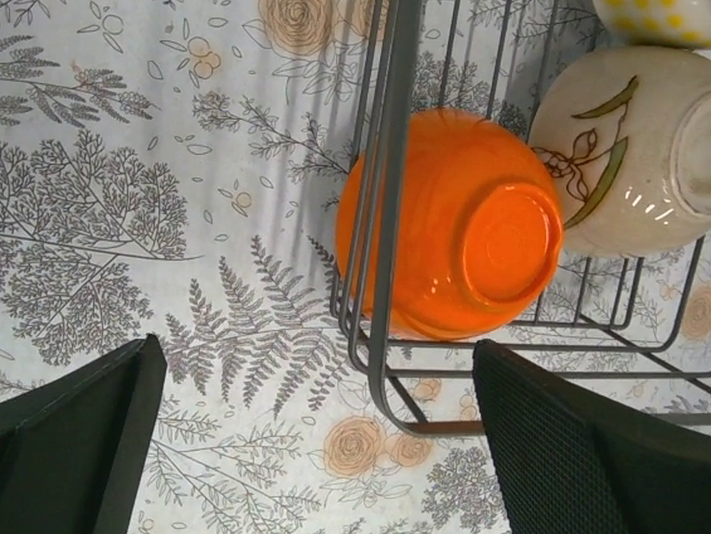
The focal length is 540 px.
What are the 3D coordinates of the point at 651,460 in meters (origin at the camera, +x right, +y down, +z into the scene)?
(0.037, 0.024, 0.070)

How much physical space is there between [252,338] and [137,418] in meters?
0.156

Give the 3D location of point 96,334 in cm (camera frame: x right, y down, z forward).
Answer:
(-12.4, 3.2, 24.9)

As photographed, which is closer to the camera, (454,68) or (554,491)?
(554,491)

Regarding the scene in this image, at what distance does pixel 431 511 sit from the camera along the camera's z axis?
0.356 meters

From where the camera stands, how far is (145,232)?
9.81 inches

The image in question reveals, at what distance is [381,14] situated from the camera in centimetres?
27.3

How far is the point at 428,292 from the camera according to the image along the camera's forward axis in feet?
0.775

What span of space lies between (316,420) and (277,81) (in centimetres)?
18.4

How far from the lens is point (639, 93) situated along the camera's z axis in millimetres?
261

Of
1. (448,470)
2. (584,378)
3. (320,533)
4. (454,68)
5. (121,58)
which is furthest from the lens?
(584,378)

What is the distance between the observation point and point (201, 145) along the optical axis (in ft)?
0.827

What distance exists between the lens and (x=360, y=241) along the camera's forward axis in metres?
0.237

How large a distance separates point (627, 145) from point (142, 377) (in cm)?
23.6

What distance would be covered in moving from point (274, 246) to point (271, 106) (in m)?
0.069

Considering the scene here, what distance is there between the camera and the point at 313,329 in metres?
0.295

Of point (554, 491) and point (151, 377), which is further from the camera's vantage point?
point (151, 377)

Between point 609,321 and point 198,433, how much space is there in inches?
11.22

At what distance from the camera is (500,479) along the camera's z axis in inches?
4.99

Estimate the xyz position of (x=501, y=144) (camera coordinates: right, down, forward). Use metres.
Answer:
(0.063, -0.053, 0.241)

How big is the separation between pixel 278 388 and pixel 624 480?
23.5 cm

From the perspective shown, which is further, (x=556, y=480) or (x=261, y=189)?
(x=261, y=189)

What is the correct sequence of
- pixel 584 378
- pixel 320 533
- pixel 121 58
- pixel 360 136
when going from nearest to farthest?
1. pixel 121 58
2. pixel 360 136
3. pixel 320 533
4. pixel 584 378
